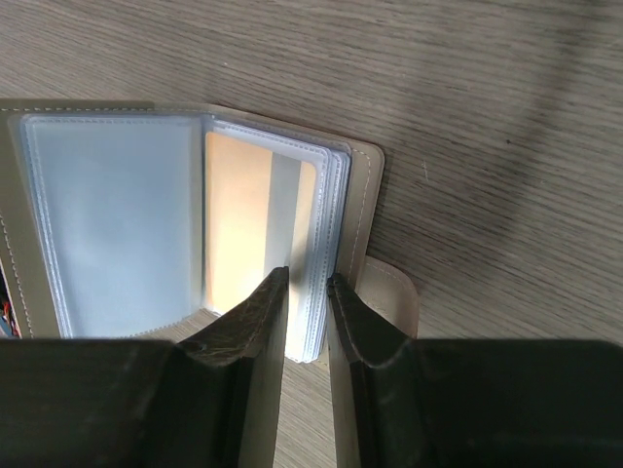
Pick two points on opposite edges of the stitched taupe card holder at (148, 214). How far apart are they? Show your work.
True size: about 10.2 cm
Opposite edges: (196, 316), (214, 106)
Apparent size = sqrt((214 - 196)^2 + (316 - 106)^2) = 211 px
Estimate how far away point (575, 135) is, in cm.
9.7
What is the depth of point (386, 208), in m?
0.133
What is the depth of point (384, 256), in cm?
14.0
